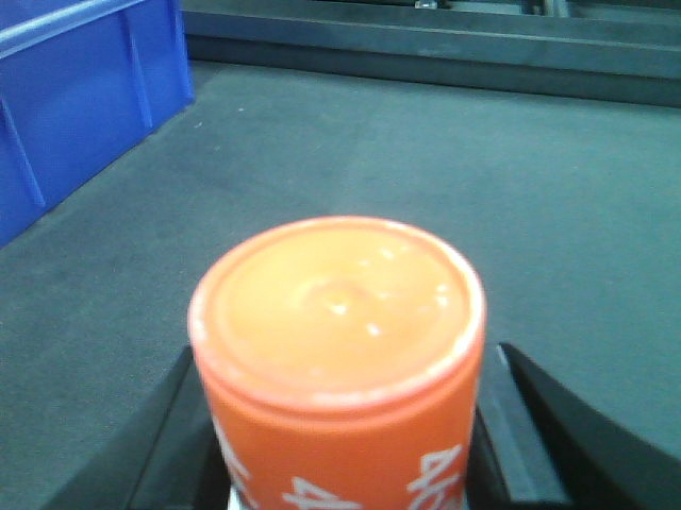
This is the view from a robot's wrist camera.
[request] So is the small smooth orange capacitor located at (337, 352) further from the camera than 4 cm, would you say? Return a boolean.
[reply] True
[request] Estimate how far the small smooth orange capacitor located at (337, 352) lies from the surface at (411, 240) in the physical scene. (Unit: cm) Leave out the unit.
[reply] 2.7
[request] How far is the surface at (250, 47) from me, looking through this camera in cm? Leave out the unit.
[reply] 86.2
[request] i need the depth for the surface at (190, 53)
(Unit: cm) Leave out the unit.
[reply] 89.4
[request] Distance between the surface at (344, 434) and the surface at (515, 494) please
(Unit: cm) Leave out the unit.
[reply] 2.5
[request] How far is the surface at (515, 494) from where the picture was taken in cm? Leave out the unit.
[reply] 7.1
